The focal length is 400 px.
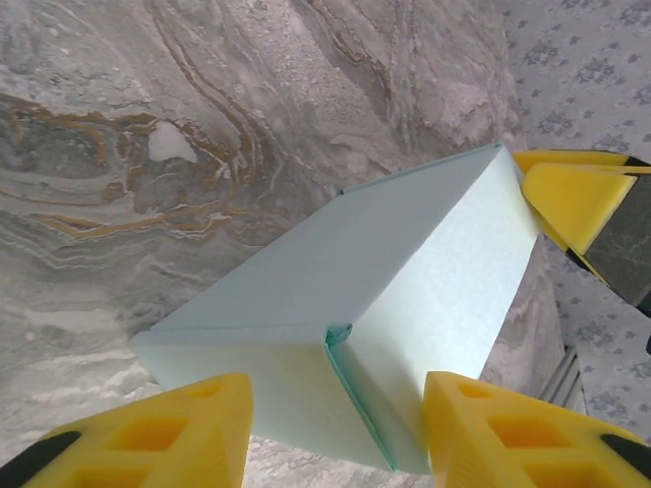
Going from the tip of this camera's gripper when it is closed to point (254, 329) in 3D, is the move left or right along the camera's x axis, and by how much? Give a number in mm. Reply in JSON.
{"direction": "left", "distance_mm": 22}

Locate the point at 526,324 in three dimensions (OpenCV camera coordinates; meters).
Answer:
(0.243, 0.100, 0.492)

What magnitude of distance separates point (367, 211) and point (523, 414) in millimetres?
119

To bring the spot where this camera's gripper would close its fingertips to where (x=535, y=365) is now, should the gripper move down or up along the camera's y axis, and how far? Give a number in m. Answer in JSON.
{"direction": "down", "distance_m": 0.117}

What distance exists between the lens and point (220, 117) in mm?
193

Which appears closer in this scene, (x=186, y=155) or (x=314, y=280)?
(x=314, y=280)

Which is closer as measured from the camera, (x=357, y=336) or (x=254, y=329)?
(x=357, y=336)

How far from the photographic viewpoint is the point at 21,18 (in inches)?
5.39

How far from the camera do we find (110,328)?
144 mm

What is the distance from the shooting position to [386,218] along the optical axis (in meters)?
0.16

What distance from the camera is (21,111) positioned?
0.13 metres

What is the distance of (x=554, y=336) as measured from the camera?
581 mm

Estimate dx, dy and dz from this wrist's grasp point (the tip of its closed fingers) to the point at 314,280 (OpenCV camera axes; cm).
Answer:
(-0.6, -2.4, 3.1)

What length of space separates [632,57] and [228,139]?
2.119 ft

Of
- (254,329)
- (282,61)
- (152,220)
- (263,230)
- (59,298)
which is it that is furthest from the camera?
(282,61)

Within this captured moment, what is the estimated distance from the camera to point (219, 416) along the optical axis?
0.07 m

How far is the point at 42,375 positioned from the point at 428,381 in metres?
0.12

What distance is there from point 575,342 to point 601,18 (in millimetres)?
503

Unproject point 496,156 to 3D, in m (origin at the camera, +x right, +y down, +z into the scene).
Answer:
(0.073, -0.039, 0.174)

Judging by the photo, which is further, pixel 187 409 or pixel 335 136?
pixel 335 136

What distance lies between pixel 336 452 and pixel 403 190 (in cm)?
12.0

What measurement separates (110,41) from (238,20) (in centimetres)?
7.5

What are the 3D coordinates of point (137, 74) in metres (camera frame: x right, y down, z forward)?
(-0.080, -0.071, 0.165)

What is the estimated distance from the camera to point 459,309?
0.12m

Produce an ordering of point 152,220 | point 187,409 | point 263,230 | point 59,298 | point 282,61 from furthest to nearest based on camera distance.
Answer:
point 282,61 > point 263,230 > point 152,220 > point 59,298 > point 187,409

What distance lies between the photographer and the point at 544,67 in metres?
0.64

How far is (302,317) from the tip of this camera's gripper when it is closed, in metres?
0.02
